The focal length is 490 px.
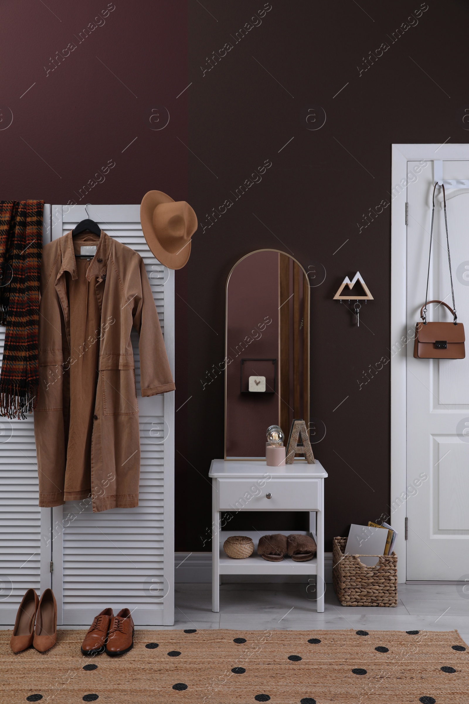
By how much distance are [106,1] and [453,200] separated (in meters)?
2.15

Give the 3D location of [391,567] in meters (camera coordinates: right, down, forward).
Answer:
(0.73, 1.00, 2.29)

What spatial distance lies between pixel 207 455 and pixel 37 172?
1.78m

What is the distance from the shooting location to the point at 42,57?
2639mm

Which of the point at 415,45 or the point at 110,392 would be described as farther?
the point at 415,45

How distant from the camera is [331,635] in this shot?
6.61 feet

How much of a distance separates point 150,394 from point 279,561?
0.98m

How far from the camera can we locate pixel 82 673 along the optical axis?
68.8 inches

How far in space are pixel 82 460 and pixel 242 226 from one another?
1.45 metres

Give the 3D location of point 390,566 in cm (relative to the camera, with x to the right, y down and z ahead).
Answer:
(73, 100, 229)

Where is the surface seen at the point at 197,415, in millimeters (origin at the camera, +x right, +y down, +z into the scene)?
(-199, 340, 2623)

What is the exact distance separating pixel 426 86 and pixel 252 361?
175 centimetres

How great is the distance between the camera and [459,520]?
2.61 m

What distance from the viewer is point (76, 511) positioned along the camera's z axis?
81.7 inches

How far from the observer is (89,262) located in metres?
2.08

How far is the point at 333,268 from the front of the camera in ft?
8.66

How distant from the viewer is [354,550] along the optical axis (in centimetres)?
246

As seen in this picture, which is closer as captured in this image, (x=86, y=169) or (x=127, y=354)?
(x=127, y=354)

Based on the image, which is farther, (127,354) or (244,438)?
(244,438)

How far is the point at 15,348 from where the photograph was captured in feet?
6.52

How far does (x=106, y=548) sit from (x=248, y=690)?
31.1 inches
